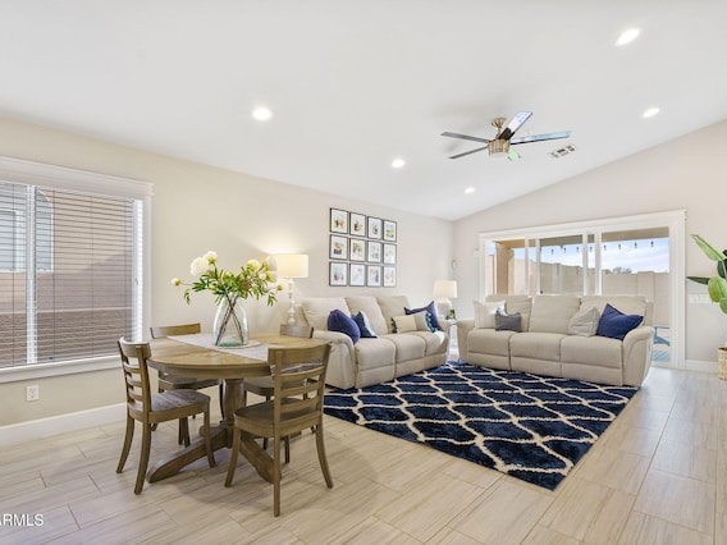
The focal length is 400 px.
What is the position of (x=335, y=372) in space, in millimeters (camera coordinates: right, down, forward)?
(-302, 1099, 4373)

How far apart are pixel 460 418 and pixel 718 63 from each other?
423cm

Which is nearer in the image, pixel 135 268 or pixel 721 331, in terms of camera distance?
pixel 135 268

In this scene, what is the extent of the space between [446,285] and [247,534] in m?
5.40

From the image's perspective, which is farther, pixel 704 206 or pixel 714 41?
pixel 704 206

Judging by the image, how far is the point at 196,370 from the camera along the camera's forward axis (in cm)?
206

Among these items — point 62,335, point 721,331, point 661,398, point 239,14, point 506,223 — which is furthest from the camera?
point 506,223

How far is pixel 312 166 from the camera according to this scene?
4684 mm

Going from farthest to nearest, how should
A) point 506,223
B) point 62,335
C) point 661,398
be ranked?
1. point 506,223
2. point 661,398
3. point 62,335

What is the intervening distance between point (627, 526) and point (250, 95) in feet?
11.9

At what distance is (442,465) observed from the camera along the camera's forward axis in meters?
2.59

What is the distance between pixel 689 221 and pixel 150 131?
661cm

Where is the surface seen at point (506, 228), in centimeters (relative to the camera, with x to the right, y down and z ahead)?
(257, -80, 722)

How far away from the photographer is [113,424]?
11.1ft

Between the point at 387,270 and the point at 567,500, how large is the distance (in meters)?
4.51

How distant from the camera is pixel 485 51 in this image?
10.1 ft

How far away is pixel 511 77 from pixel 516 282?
4511 millimetres

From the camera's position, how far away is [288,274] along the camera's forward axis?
15.0ft

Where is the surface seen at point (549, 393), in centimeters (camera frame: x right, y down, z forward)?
(195, 127, 420)

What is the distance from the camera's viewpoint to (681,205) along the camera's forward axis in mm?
5541

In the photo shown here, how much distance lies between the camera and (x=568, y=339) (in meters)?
4.89

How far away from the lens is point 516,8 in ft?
8.77
